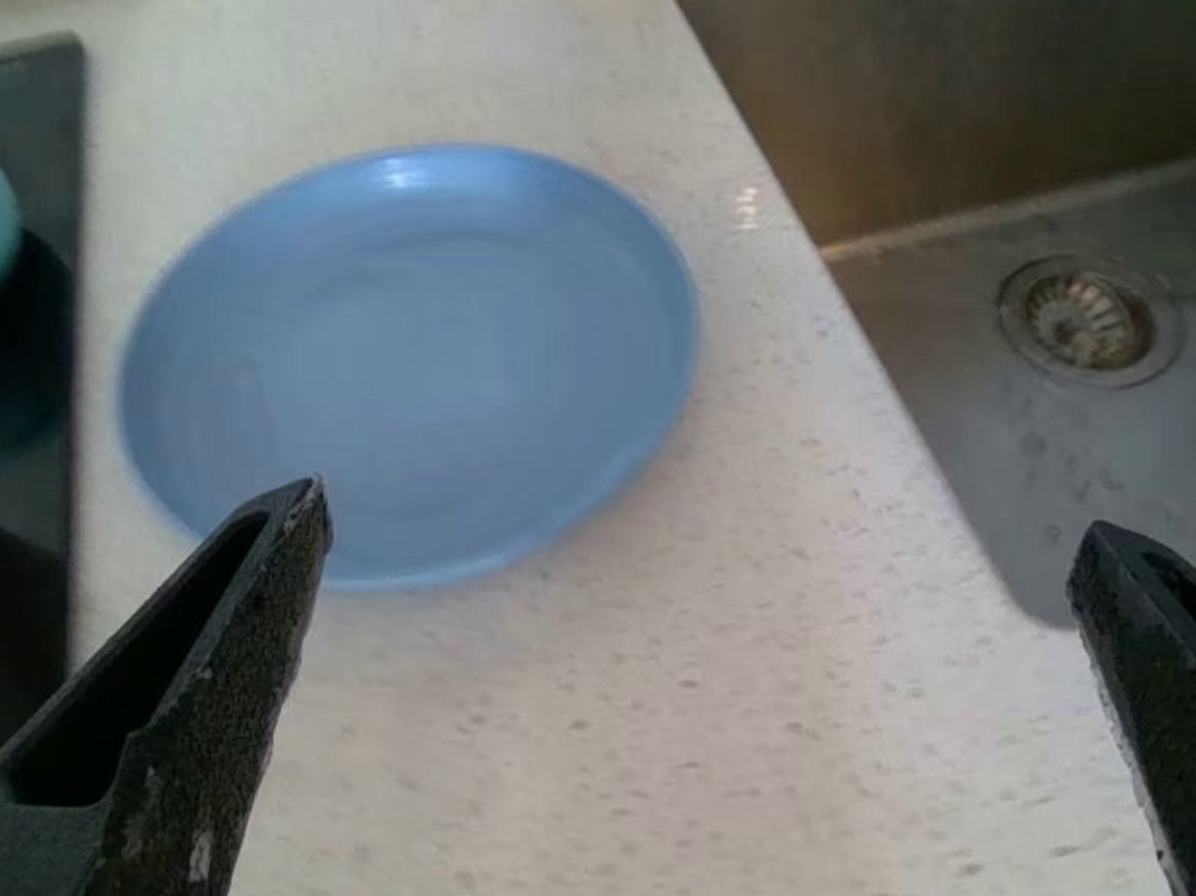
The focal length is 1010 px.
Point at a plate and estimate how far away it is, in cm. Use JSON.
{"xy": [407, 353], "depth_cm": 37.0}
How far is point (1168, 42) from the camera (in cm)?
63.1
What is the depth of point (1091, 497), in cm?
59.4
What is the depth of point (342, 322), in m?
0.380
